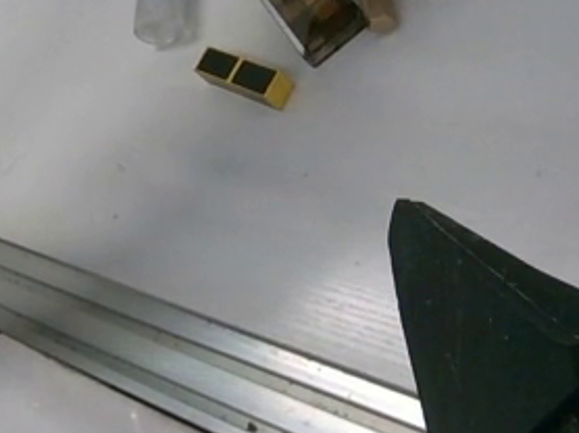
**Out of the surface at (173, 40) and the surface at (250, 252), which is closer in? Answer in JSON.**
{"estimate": "surface at (250, 252)"}

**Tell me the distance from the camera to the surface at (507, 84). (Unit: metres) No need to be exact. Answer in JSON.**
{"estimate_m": 0.50}

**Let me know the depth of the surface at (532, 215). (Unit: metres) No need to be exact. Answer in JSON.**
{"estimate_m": 0.47}

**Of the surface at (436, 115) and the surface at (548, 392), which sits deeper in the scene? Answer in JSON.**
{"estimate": "surface at (436, 115)"}

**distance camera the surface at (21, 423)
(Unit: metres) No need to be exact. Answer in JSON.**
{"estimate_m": 0.59}

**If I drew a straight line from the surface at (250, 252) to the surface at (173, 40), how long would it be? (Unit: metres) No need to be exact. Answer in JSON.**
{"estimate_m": 0.20}

